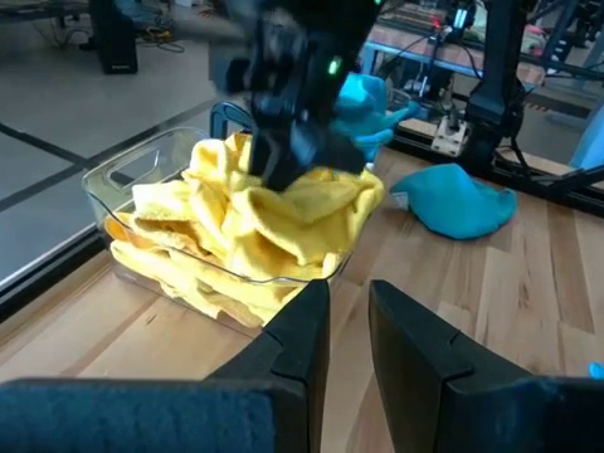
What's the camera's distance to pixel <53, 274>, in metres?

0.415 metres.

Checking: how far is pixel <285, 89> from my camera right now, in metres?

0.310 metres.

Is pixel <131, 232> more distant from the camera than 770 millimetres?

No.

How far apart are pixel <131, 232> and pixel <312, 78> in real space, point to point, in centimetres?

21.2 centimetres.

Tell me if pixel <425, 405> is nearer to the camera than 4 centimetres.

No.

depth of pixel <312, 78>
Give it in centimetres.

30.8 centimetres.

